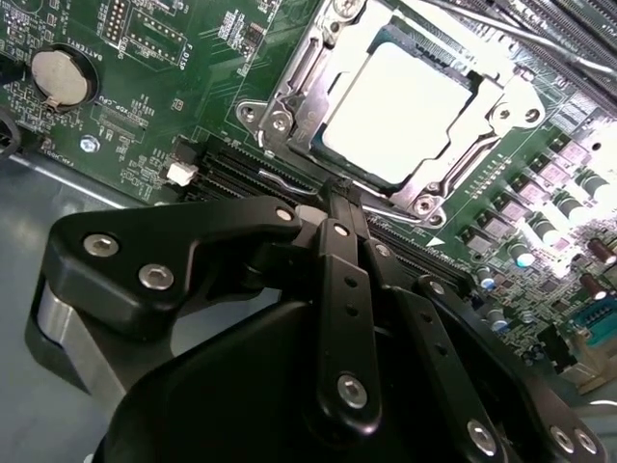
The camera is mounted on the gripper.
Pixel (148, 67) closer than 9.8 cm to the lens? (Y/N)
N
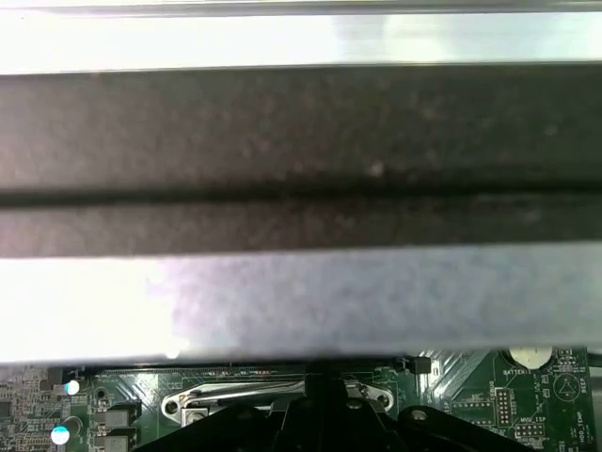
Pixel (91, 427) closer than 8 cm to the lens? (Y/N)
N
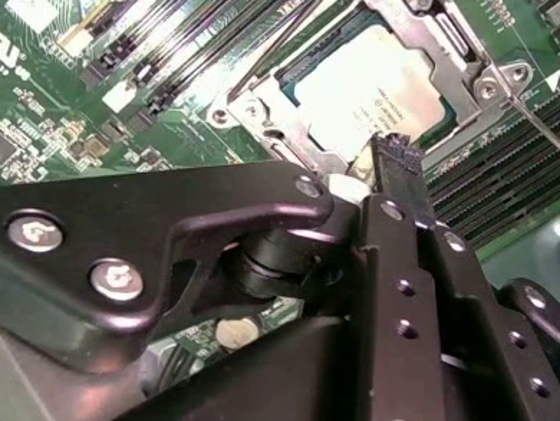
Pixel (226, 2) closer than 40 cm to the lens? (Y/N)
Y
